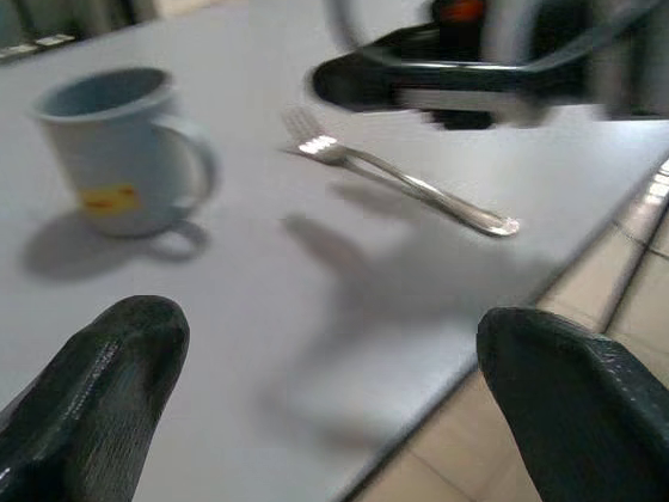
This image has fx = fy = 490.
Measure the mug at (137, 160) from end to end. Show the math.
Actual size: about 10.1 cm
Endpoints: (94, 76), (170, 225)
Apparent size = sqrt((170 - 94)^2 + (225 - 76)^2) = 167 px
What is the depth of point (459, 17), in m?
0.193
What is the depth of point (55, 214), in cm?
31.9
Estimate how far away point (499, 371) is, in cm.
9.6
